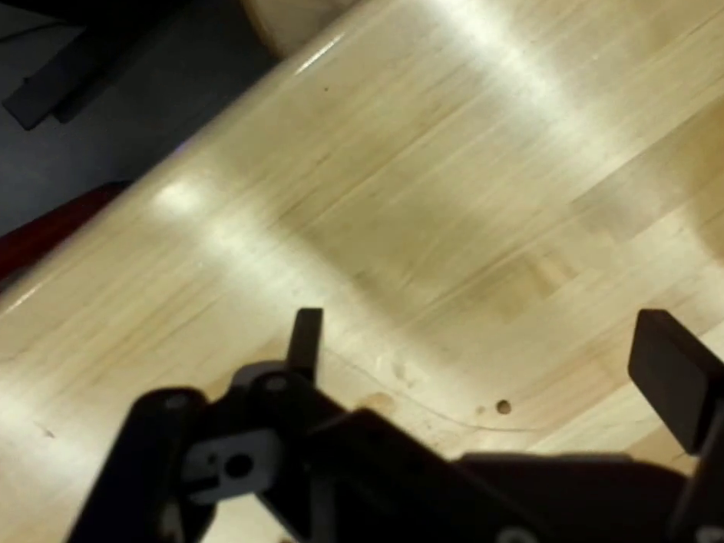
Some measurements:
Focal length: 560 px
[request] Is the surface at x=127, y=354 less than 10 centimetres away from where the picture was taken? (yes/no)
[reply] No.
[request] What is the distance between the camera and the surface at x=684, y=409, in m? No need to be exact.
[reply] About 0.13 metres.
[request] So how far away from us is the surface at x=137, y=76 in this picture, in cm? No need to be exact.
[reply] About 111 centimetres.
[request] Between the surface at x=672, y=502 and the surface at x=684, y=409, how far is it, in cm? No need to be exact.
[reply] About 6 centimetres.
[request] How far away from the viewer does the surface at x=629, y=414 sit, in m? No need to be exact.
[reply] About 0.23 metres.
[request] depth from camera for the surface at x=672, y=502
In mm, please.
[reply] About 85 millimetres.
